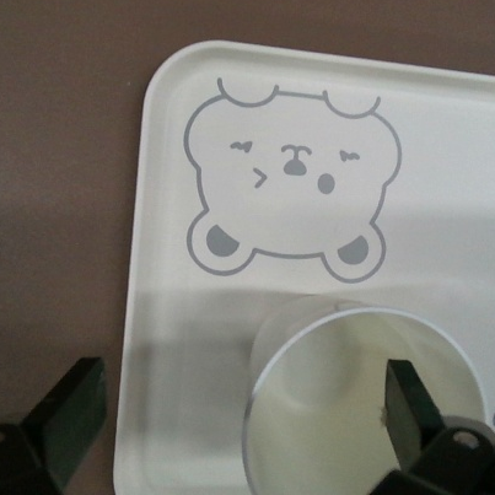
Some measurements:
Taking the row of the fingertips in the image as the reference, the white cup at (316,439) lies below it.
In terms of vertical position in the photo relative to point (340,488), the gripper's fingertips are further up.
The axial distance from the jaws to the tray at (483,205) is 3.1 inches.
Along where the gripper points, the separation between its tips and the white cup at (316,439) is 1.7 inches.
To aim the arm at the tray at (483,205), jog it 4.5 inches right and 2.2 inches up.
